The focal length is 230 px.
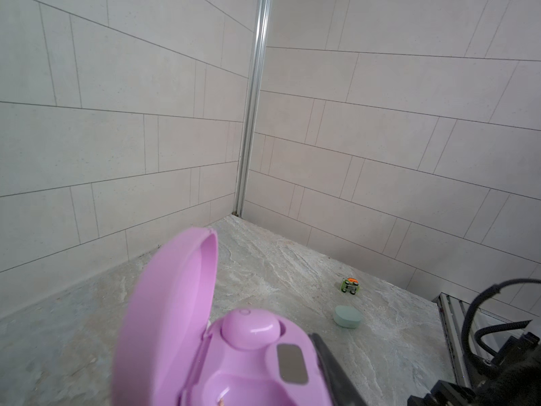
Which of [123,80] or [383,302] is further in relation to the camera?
[383,302]

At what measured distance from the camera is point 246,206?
3.192ft

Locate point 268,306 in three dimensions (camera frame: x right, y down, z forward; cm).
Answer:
(-0.6, 22.2, 51.0)

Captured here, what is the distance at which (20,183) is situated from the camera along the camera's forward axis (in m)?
0.357

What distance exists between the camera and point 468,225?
0.625m

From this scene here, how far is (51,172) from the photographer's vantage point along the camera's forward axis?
39.0cm

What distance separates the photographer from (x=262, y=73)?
0.803 m

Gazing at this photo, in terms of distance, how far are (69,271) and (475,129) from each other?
3.216 feet

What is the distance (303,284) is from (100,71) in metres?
0.625

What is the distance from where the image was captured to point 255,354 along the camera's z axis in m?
0.073

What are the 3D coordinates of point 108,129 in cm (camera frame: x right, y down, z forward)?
(-33.5, -14.1, 45.6)

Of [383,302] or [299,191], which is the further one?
[299,191]

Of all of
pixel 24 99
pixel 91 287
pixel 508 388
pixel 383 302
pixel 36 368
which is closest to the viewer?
pixel 508 388

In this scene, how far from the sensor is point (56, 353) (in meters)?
0.326

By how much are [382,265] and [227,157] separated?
629 millimetres

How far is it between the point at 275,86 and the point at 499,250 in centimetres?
77.4

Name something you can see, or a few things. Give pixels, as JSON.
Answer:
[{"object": "open lilac plastic pebble case", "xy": [225, 351]}]

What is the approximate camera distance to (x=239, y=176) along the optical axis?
3.020 feet
